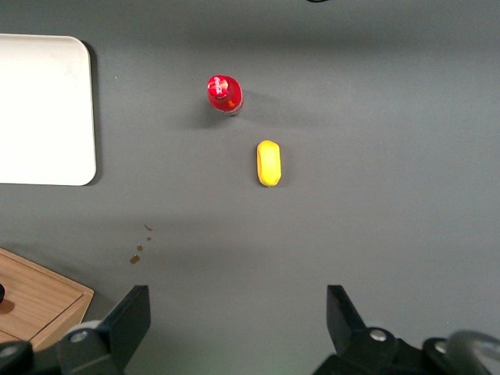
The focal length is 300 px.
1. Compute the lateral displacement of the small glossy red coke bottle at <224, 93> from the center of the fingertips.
Looks like 0.028m left.
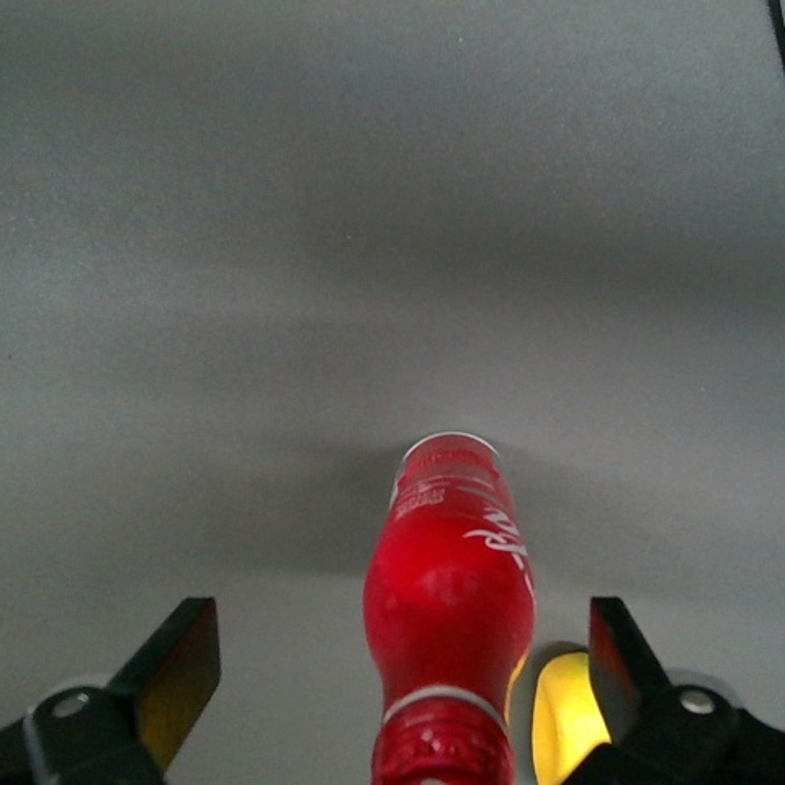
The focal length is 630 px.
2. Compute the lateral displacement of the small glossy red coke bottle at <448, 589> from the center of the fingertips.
Looks like 0.013m right.
